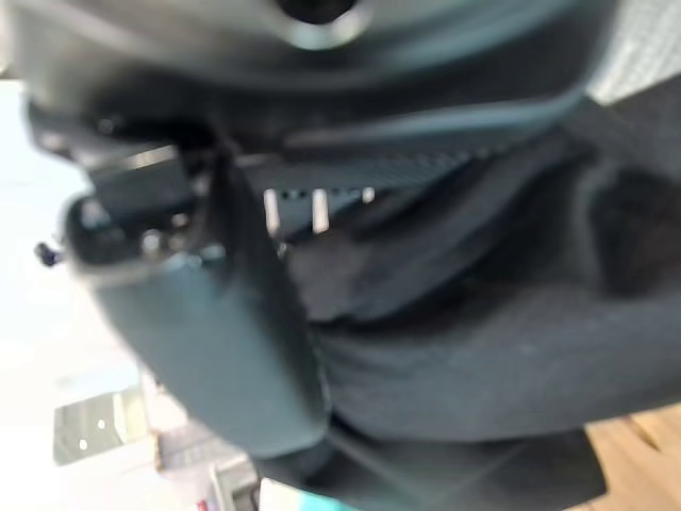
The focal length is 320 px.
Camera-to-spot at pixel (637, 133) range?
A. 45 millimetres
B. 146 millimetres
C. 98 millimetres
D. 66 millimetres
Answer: C
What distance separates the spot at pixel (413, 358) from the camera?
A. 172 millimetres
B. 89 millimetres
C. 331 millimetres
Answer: B
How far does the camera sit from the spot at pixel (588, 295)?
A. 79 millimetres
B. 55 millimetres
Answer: A
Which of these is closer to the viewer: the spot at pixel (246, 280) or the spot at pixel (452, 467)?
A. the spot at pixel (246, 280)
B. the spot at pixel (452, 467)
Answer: A
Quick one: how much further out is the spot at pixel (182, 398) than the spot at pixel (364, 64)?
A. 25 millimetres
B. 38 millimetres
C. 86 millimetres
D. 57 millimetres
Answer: A
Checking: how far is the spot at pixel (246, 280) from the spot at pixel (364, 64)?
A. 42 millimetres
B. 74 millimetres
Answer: A
